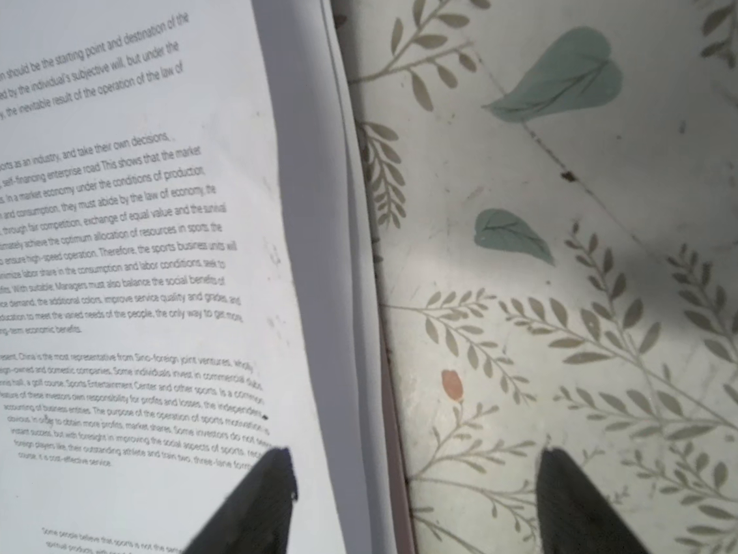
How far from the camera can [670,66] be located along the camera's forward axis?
0.089m

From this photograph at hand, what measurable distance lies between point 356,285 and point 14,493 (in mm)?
208

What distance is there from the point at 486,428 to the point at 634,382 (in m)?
0.045

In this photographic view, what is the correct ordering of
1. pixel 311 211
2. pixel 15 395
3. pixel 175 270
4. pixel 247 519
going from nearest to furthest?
pixel 247 519
pixel 311 211
pixel 175 270
pixel 15 395

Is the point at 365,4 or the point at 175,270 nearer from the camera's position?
the point at 365,4

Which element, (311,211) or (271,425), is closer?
(311,211)

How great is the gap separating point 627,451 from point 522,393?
32 millimetres

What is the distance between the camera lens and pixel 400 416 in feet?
0.484

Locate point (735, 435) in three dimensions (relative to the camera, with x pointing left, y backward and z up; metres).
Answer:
(-0.097, -0.110, -0.039)

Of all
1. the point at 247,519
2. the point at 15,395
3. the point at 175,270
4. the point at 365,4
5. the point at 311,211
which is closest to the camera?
the point at 247,519

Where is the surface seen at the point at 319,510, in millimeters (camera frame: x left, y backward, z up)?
(16, -169, -76)

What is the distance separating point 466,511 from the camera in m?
0.150

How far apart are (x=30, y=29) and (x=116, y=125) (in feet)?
0.144

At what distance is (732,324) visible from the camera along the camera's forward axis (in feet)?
0.335

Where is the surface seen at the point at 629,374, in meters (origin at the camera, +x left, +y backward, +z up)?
(-0.072, -0.116, -0.025)

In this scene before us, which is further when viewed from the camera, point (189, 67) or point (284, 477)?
point (189, 67)

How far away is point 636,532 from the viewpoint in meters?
0.130

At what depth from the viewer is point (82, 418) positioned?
0.659 ft

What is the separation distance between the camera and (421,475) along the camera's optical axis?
15.2 centimetres

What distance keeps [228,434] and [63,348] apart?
0.079 meters

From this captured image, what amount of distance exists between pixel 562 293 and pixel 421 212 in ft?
0.145

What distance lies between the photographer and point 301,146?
0.418ft

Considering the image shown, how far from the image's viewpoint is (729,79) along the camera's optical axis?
86 mm
